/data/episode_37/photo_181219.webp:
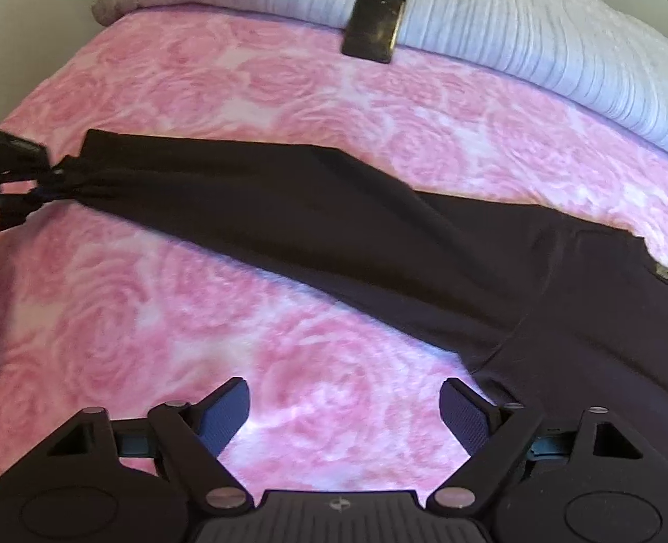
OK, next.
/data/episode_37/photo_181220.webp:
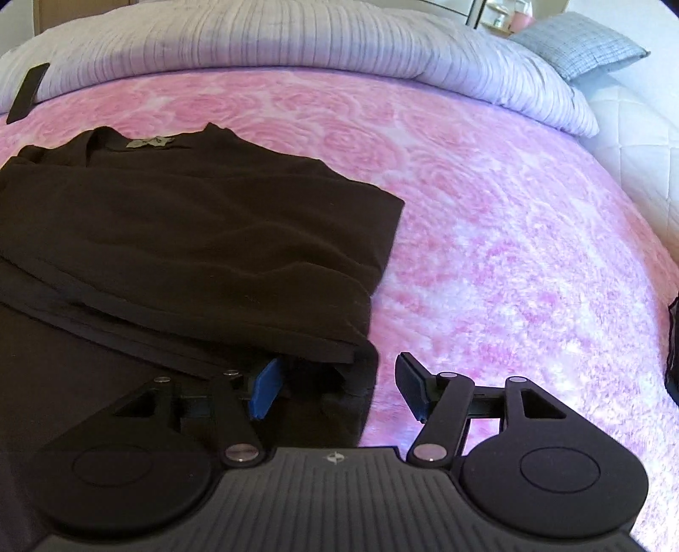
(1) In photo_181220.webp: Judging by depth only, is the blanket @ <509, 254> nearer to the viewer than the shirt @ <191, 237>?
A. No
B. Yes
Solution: A
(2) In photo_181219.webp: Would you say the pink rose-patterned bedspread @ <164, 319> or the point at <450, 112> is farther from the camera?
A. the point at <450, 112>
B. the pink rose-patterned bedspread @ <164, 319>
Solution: A
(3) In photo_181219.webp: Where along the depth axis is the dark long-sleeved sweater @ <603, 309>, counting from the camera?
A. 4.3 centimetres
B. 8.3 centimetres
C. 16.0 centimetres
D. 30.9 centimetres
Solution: D
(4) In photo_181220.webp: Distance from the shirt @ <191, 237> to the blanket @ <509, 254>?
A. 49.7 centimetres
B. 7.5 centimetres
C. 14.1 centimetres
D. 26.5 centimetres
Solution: D
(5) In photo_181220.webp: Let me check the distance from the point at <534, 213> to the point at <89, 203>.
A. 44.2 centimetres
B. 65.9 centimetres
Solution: A
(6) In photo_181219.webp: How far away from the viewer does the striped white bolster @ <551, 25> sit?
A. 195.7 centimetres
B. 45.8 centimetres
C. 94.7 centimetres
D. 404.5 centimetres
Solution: B
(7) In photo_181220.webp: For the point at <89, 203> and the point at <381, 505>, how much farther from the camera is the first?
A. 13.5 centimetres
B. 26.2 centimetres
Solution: A
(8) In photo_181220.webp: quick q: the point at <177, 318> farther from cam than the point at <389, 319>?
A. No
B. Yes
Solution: A
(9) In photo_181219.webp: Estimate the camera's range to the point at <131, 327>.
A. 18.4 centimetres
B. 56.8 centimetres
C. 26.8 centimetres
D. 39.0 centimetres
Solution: C
